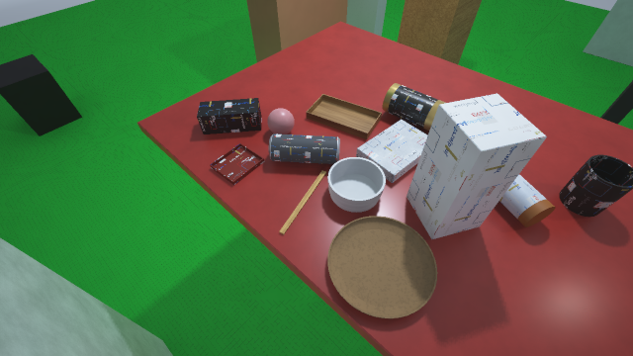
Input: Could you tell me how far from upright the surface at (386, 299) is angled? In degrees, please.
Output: 90
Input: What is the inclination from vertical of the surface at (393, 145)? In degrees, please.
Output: 90
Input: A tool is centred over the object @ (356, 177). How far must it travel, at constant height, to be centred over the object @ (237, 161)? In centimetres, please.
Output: 24
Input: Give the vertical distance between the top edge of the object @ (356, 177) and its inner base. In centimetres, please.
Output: 4
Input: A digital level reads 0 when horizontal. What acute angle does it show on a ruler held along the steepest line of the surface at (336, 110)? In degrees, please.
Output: 2
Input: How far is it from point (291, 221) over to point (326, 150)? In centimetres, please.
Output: 15
